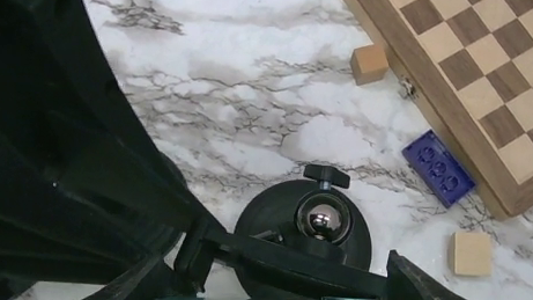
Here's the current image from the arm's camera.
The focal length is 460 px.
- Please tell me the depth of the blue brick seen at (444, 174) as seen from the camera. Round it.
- Estimated at 16 in.
